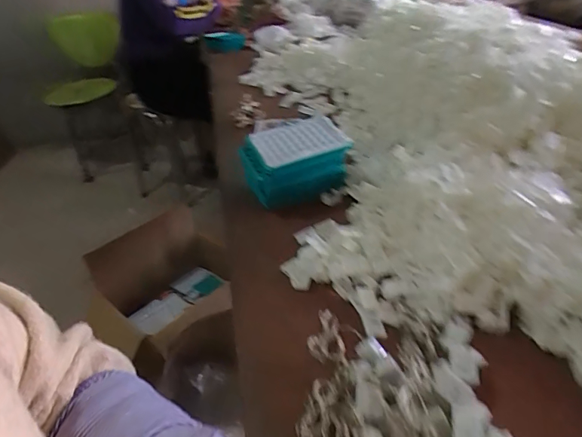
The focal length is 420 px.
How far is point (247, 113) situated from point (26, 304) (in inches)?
27.54

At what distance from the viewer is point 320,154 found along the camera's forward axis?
2.000ft

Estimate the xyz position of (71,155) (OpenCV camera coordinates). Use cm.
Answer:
(-130.6, -37.5, 252.1)

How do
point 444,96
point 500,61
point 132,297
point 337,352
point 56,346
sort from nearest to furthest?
point 56,346
point 337,352
point 444,96
point 500,61
point 132,297

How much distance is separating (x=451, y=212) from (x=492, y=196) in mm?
49

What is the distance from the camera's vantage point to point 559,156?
54.8 centimetres

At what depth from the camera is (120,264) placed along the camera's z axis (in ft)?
5.12

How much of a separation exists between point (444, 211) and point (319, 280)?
0.577 ft

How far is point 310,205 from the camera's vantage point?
0.65m

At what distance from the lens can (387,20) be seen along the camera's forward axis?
1.65m

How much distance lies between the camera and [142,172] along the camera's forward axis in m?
2.60

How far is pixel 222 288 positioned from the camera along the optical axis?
149.1cm

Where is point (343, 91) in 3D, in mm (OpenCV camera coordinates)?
(127, -309, 1027)

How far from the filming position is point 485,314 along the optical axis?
42.9cm

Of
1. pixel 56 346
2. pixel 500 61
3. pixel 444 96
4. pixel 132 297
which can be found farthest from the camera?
pixel 132 297

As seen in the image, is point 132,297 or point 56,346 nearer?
point 56,346

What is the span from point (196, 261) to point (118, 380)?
1267mm

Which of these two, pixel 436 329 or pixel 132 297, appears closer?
pixel 436 329

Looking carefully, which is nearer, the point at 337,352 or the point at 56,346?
the point at 56,346

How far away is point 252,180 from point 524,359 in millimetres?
415

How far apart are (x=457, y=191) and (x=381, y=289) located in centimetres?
16.1

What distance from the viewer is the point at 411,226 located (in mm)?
516

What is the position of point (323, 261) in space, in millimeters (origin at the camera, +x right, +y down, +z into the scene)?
(39, 51, 497)
